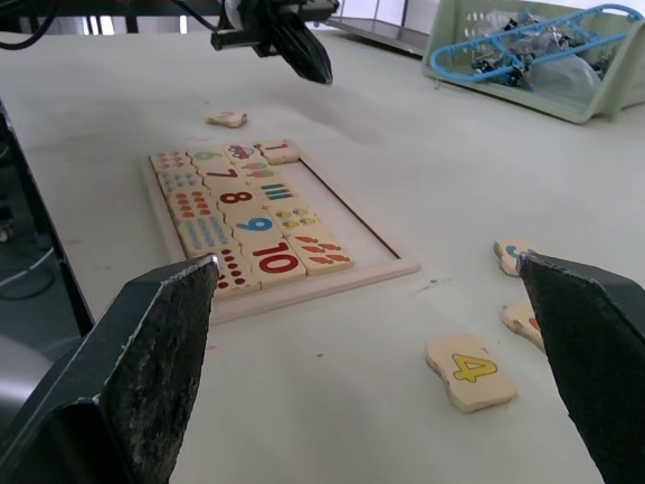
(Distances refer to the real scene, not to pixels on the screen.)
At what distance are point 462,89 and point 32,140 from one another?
0.507 metres

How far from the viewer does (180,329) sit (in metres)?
0.079

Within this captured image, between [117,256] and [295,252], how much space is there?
0.097m

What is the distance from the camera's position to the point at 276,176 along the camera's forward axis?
0.323m

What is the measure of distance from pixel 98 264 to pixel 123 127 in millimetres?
205

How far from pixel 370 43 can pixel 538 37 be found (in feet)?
1.051

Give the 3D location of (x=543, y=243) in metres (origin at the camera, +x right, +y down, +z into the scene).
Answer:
(0.145, 0.001, 0.283)

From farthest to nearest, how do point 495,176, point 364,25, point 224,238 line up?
point 364,25 > point 495,176 > point 224,238

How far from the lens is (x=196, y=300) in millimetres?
88

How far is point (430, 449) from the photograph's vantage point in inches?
6.24

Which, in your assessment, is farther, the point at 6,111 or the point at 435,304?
the point at 6,111

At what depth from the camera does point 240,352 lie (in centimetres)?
18.9

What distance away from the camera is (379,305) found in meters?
0.221

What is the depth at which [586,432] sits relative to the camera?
7.8cm

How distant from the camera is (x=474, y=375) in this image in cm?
18.3

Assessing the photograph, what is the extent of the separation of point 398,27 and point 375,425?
36.18 inches

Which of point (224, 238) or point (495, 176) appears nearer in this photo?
point (224, 238)

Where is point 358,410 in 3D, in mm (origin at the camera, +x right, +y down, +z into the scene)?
(14, 66, 170)

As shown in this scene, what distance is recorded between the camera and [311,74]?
1.321ft

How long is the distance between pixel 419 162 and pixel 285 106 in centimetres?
17.5

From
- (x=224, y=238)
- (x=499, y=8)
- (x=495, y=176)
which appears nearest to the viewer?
(x=224, y=238)

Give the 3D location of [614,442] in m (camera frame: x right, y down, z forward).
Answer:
(0.047, 0.032, 0.069)
